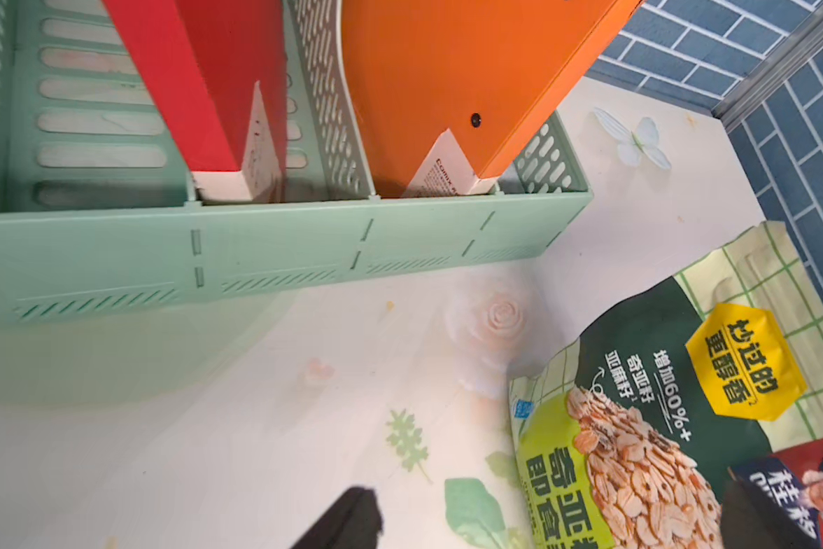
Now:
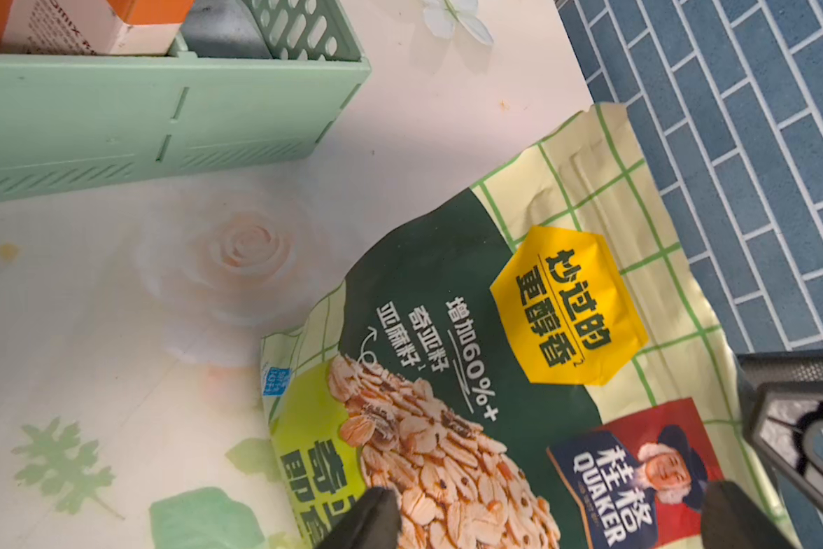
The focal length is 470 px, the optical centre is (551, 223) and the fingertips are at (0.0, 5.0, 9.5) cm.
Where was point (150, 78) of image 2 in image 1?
[478, 207]
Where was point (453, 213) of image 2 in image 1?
[660, 293]
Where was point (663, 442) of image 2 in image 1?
out of view
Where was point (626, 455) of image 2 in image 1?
[792, 478]
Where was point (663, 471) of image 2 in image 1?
out of view
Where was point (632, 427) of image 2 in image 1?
[796, 456]
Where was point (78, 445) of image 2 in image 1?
[413, 428]
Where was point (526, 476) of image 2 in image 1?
[711, 487]
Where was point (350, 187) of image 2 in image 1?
[566, 277]
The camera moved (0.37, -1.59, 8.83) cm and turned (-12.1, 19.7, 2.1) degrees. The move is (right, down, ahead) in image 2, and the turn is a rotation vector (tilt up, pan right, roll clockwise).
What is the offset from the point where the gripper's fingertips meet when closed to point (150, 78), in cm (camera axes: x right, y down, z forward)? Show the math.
In image 1: (478, 207)
Lens distortion: small
Without the rotation = (478, 207) rotated by (12.1, -19.7, -2.1) degrees = (287, 102)
Parallax in x = 287 - 150 = 137 px
Pixels from centre = 287 - 551 = -264 px
Depth = (focal length * move right - pixels from centre * move ahead) / parallax = (470 * 0.37 - (-264) * 8.83) / 137 = (173.9 - (-2331.12)) / 137 = 2505.02 / 137 = 18.3 cm
Right of the camera ~ -15.6 cm
Down from the camera ~ -5.3 cm
From the fingertips = (right, down, depth) - fingertips = (-15.6, -5.3, 18.3) - (0.0, 5.0, 9.5) = (-15.6, -10.3, 8.8) cm
Between the fingers? no
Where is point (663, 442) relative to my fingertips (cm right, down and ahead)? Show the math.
In image 1: out of view, so can't triangulate
Depth by eye ~ 13.6 cm
Right of the camera ~ 3.3 cm
Down from the camera ~ 5.9 cm
From the fingertips = (right, down, depth) - fingertips = (3.3, 5.9, 13.6) - (0.0, 5.0, 9.5) = (3.3, 0.9, 4.1) cm
Between the fingers? no
